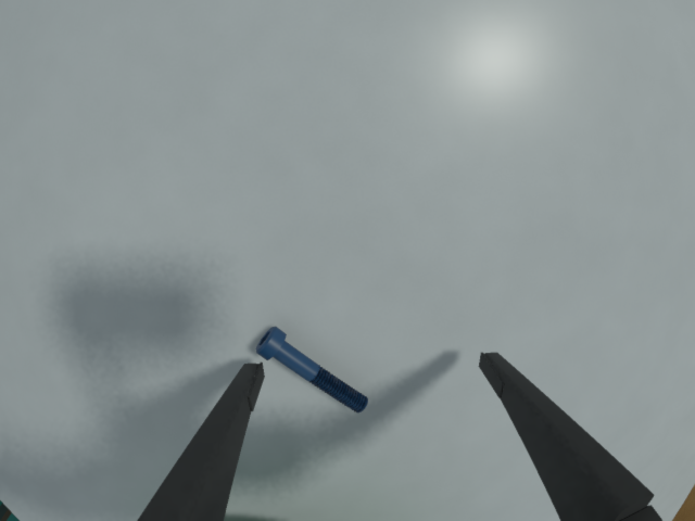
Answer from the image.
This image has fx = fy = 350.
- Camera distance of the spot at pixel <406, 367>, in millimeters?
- 138 millimeters
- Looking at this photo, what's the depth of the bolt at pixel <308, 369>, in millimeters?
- 124 millimeters
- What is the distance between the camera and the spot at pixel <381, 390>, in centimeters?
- 14.0 centimeters
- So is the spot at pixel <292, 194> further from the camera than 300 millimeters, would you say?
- No
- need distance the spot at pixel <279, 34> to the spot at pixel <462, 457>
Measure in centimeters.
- 20.6 centimeters
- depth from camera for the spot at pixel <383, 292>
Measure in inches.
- 5.1 inches
